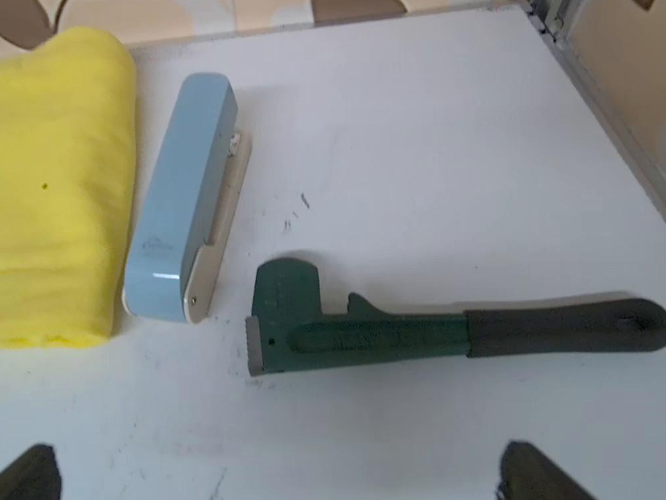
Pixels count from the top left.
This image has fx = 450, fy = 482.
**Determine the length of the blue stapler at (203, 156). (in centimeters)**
Approximately 14.8 cm.

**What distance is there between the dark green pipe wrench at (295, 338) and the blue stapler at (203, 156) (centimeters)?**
11.1 cm or so.

